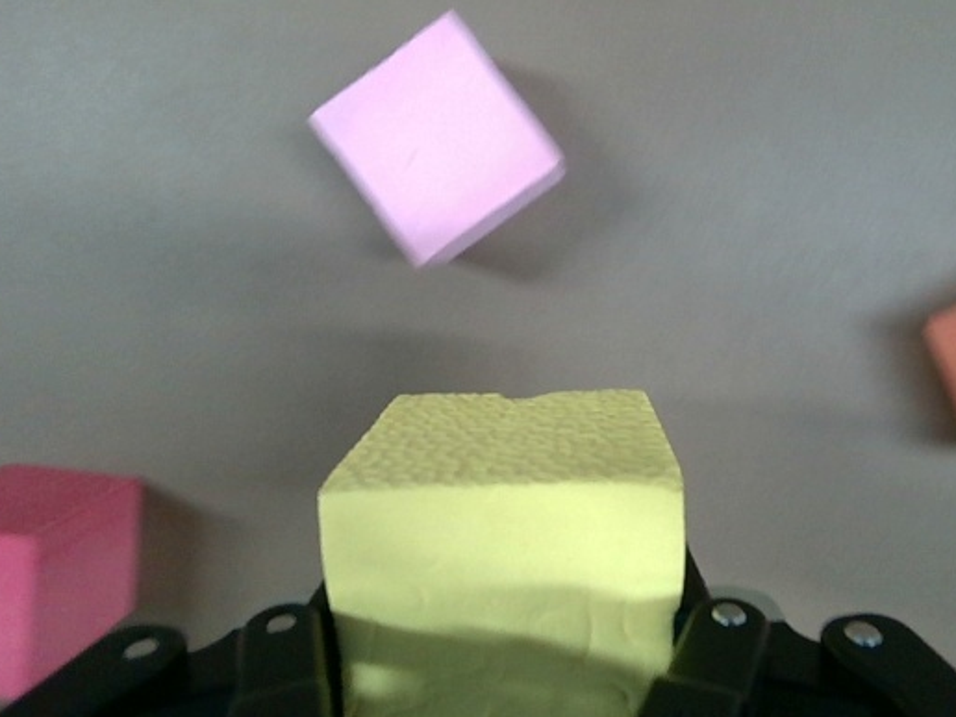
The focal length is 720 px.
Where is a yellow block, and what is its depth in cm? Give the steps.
Position in the image: (504, 536)
Endpoints: (323, 556), (682, 556)
Span in the image = 682 - 323 = 359 px
Physical span ~ 5.7 cm
Depth = focal length * physical span / span in the image = 720 * 5.7 / 359 = 11.4 cm
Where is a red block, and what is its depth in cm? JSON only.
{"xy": [56, 532], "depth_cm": 25.9}
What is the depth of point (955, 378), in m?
0.29
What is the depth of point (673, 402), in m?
0.30
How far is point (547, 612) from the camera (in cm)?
11.3
